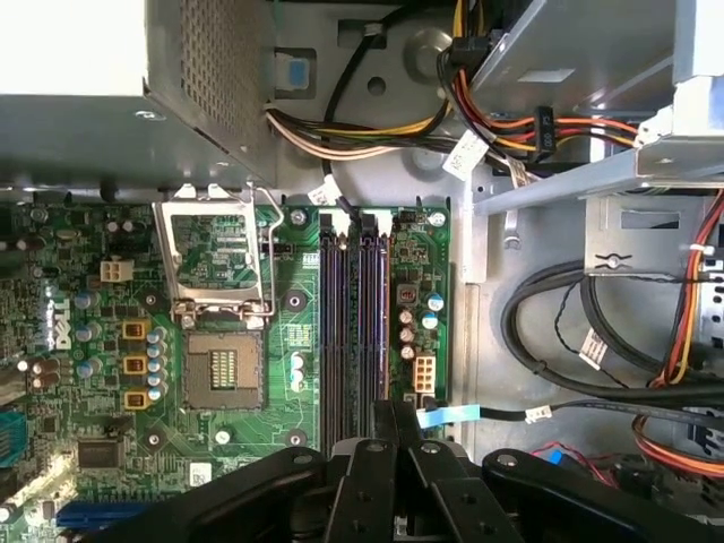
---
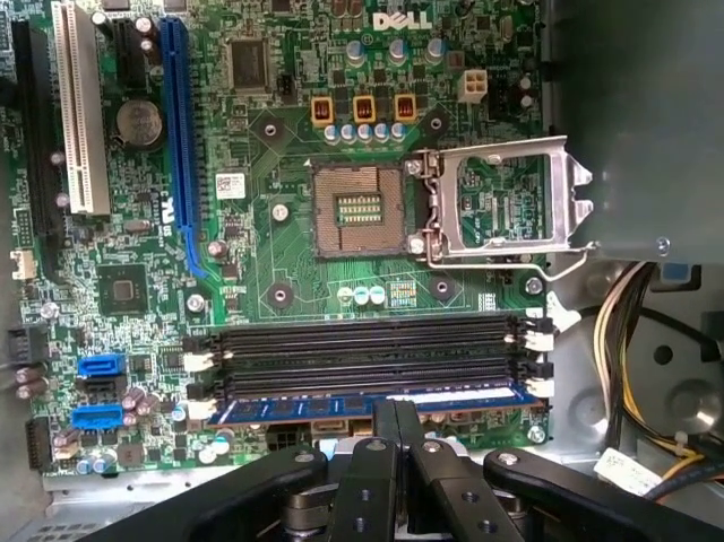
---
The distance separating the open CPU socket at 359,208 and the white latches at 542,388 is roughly 4 inches.
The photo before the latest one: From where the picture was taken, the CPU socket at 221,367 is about 9 inches away.
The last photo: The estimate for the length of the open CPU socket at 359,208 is 5 inches.
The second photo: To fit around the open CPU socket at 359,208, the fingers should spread 2 inches.
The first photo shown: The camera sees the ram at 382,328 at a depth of 8 inches.
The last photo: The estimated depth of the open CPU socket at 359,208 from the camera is 8 inches.
